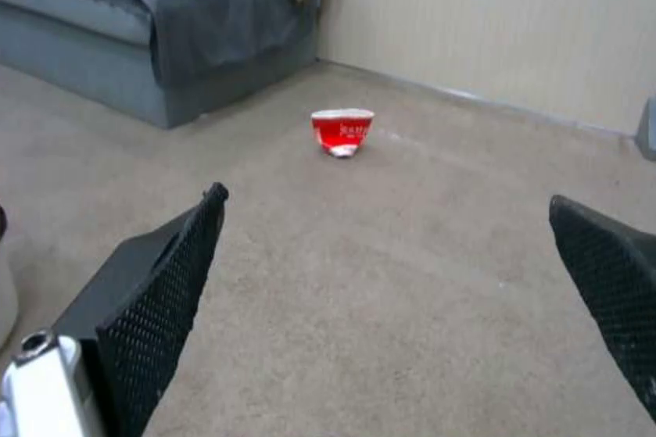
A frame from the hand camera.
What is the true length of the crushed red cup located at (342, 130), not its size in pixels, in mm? 133
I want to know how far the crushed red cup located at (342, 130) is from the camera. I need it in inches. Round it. 38
